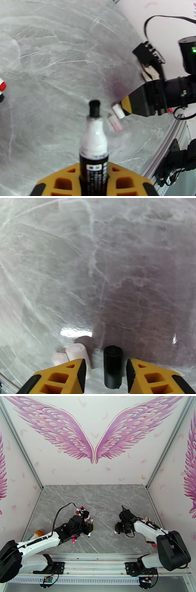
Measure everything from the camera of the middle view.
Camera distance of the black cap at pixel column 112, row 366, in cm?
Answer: 8.9
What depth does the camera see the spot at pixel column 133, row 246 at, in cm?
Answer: 8.0
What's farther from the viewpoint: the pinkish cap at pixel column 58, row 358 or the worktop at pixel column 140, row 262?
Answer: pinkish cap
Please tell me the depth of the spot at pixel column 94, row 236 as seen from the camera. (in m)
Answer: 0.086
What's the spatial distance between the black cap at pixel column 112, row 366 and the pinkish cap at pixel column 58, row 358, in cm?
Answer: 5.4
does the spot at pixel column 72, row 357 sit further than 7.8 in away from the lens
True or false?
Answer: false
